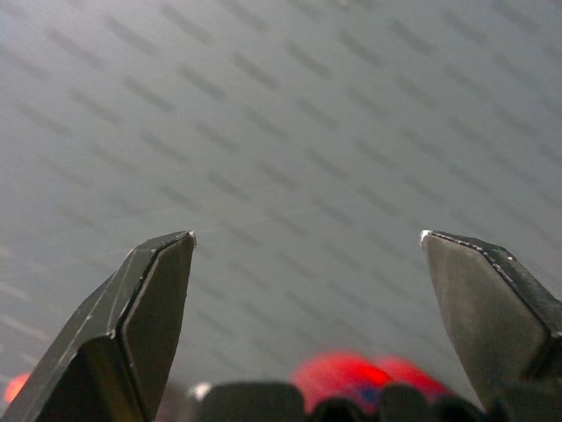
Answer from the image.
Q1. Depth of point (181, 79) from the viewer (inches)?
A1. About 6.6 inches.

Q2. Distance between point (102, 204) and point (335, 82) please
Use inches.
A2. About 5.3 inches.

Q3. In terms of distance from the camera, does point (399, 132) exceed point (126, 389)? Reply YES or NO.
A3. YES.

Q4. what is distance of point (354, 255) to the camera
Use inches.
A4. About 7.5 inches.

Q5. Compare point (102, 204) with point (450, 273): which one is closer to the camera?
A5. Point (450, 273).

Q6. distance camera point (335, 82)
Use inches.
A6. About 6.7 inches.

Q7. Point (450, 273) and point (399, 132): distance (inches)?
A7. About 4.2 inches.

Q8. How far is it from point (181, 79) over to point (354, 255) (inches)?
A8. About 5.0 inches.

